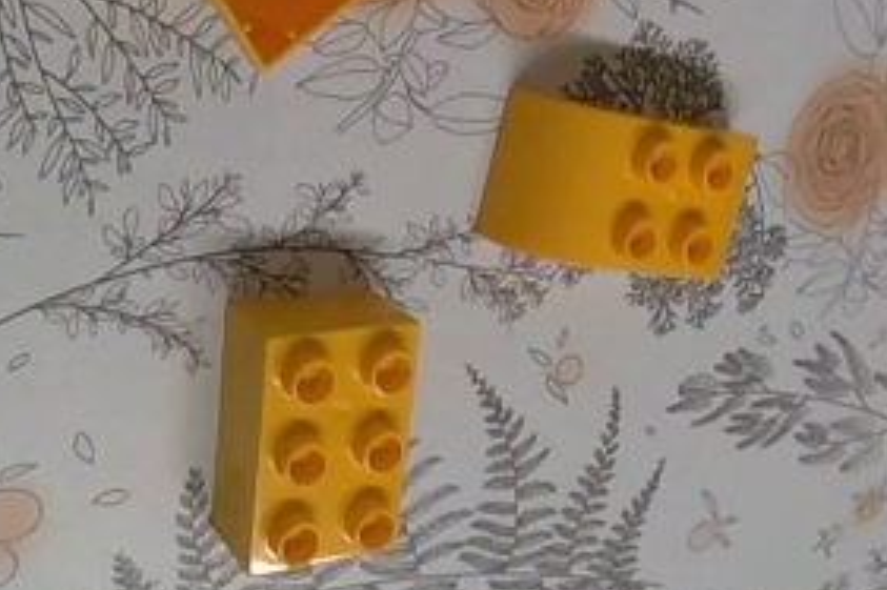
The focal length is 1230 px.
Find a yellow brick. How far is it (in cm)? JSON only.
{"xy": [320, 370], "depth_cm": 22.1}
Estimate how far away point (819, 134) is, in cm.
29.7
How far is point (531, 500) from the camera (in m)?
0.283
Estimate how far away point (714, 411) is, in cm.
30.4
